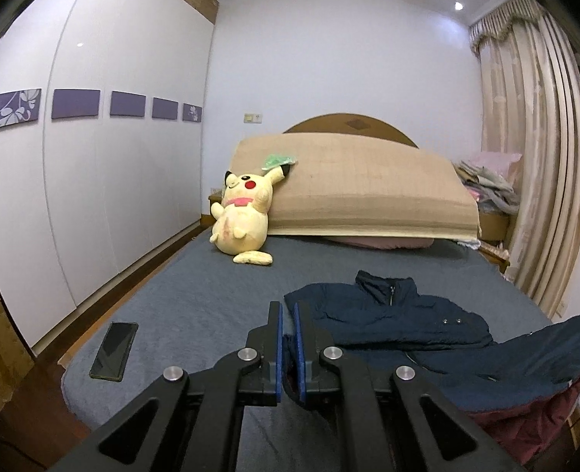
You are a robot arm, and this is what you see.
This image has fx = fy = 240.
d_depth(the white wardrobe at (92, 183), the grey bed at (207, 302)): 33.6 centimetres
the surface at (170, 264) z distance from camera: 65.4 centimetres
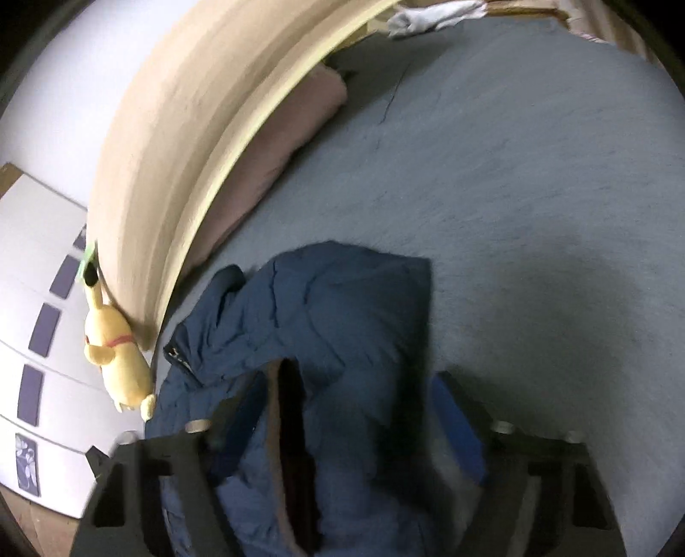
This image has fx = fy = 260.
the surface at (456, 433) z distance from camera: 7.8 centimetres
